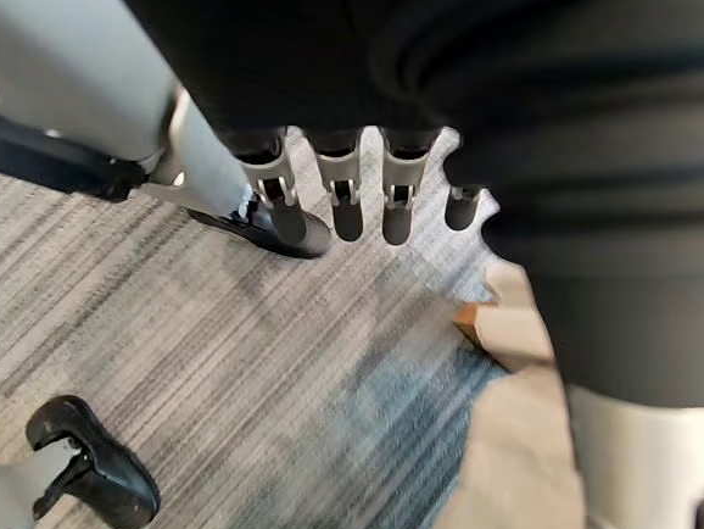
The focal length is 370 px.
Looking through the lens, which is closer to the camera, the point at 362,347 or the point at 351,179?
the point at 351,179

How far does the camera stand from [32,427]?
43.8cm

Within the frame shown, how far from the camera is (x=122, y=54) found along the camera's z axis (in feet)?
0.468

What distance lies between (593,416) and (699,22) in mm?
63

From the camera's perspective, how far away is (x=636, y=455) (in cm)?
6.3

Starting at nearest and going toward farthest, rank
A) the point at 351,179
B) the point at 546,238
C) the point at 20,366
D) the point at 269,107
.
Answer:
the point at 546,238, the point at 269,107, the point at 351,179, the point at 20,366

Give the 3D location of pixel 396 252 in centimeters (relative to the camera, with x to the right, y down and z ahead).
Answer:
(6.6, -1.7, 54.1)

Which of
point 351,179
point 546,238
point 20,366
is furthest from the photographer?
point 20,366

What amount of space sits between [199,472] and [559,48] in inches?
22.26

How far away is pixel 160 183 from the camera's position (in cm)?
20.8

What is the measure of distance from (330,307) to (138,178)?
350mm

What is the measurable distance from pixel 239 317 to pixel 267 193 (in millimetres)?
389

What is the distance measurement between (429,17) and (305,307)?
47.5cm

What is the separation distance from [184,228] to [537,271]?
0.512m

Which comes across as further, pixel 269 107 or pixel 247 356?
pixel 247 356

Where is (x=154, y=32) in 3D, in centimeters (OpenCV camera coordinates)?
(-3.5, -4.1, 6.8)

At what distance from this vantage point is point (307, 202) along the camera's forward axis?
0.545 m

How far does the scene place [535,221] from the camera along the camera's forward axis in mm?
61

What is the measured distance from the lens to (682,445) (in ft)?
0.194

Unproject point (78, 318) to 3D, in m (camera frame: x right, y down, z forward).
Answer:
(-0.344, 0.069, 0.478)

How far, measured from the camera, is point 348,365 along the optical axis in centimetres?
51.0

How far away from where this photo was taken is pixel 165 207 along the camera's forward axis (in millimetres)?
504

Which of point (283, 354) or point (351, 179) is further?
point (283, 354)
